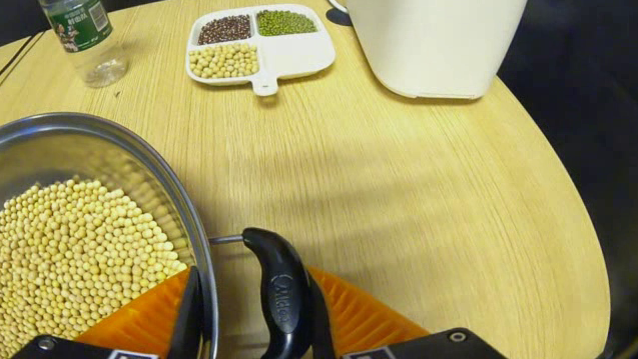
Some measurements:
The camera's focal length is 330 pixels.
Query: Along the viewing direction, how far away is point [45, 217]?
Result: 172 millimeters
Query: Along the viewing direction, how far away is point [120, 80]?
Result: 292 millimeters
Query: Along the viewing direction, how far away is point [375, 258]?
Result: 206 millimeters
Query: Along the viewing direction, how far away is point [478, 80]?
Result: 255 millimeters
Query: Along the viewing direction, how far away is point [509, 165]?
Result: 253 millimeters
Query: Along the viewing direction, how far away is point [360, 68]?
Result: 310 millimeters
